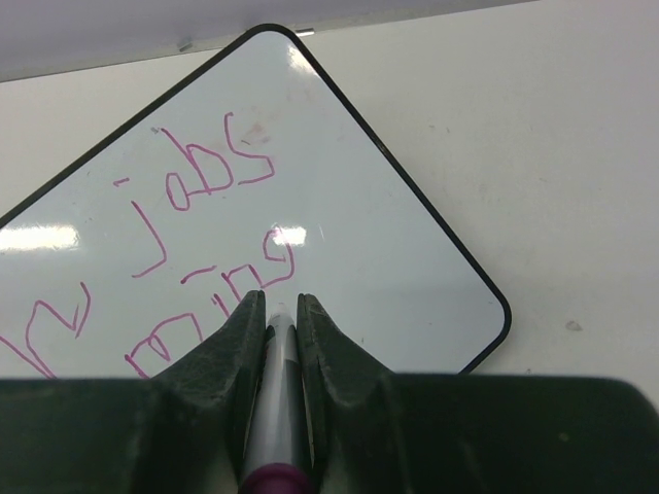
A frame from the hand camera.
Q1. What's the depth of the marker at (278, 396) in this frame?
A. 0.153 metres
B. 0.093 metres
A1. B.

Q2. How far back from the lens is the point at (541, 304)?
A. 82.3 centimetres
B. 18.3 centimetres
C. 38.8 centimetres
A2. C.

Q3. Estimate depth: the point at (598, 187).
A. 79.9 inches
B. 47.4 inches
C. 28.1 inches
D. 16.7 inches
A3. D.

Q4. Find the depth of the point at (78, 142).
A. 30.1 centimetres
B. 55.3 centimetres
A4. B.

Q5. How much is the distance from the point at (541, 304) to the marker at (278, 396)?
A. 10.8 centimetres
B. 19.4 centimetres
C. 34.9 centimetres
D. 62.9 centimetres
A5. C.

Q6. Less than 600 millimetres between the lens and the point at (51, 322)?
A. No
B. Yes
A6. B.

